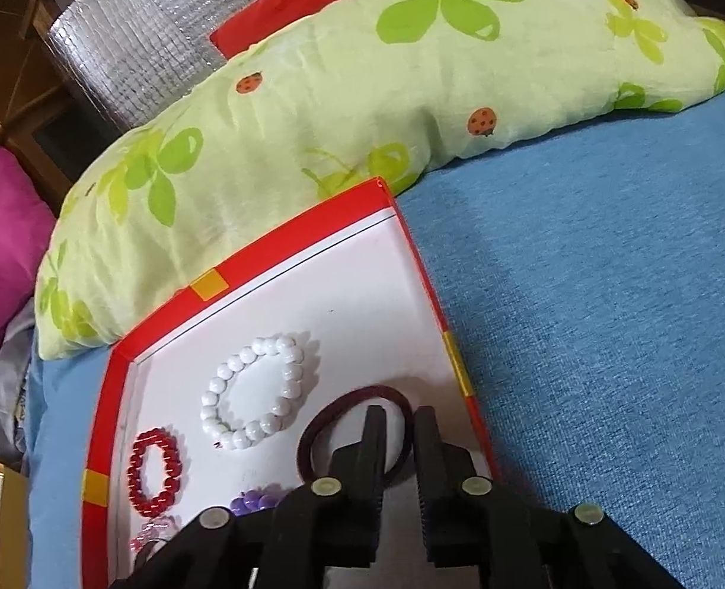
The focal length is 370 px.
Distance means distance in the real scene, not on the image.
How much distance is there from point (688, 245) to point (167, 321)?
1.098 feet

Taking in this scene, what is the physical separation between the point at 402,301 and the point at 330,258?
0.062m

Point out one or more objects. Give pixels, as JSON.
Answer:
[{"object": "maroon hair tie", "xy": [319, 424]}]

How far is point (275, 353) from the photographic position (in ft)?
0.614

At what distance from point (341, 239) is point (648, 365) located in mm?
176

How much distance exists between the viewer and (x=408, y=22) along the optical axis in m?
0.168

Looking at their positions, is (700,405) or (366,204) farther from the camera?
(366,204)

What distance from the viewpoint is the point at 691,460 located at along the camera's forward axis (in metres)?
0.076

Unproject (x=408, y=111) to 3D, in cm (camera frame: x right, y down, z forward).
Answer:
(2.3, -10.2, 18.2)

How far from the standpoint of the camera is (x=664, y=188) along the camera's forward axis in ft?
0.469

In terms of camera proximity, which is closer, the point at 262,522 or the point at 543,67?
the point at 262,522

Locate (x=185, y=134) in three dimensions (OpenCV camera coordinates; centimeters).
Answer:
(-12.3, -11.1, 21.2)

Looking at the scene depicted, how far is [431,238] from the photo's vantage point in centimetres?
19.5

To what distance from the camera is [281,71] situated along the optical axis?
191mm

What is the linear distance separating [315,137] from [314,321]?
106mm

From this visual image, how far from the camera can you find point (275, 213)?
234 mm

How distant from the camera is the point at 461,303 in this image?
161mm

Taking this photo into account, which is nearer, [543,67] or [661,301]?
[661,301]
